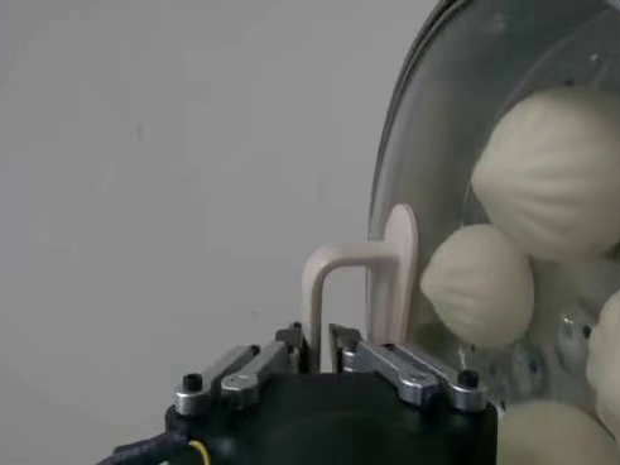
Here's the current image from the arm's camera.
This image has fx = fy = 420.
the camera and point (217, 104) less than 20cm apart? No
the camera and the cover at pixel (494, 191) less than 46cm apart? Yes
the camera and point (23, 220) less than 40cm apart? No
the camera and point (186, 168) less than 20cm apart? No
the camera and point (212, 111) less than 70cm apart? Yes
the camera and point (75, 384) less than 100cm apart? Yes
